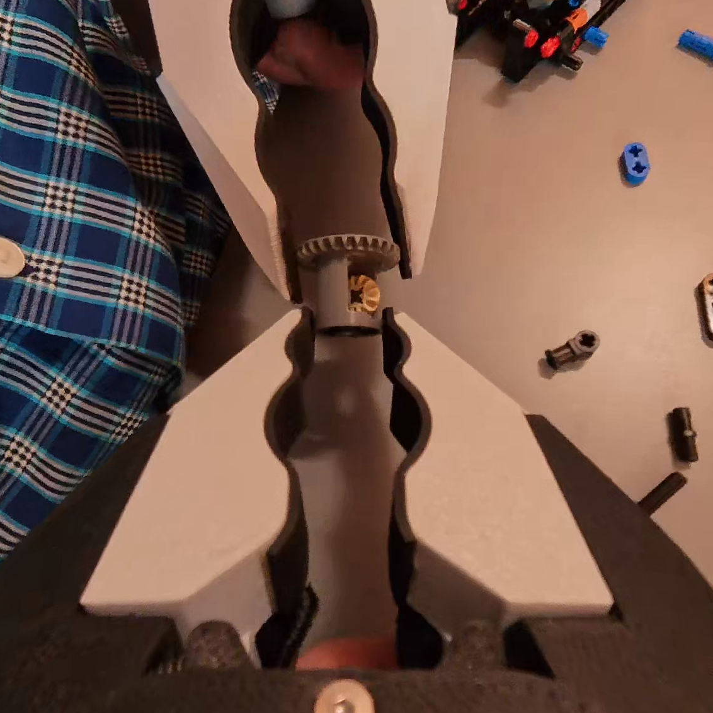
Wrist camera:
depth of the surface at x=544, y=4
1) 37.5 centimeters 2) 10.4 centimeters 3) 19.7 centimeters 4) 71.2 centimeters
3) 19.7 centimeters
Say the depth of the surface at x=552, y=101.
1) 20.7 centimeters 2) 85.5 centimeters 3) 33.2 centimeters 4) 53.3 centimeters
1) 20.7 centimeters
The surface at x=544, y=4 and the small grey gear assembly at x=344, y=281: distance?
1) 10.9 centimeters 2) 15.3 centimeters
2) 15.3 centimeters
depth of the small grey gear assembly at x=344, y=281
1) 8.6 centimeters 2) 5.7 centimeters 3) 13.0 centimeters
3) 13.0 centimeters
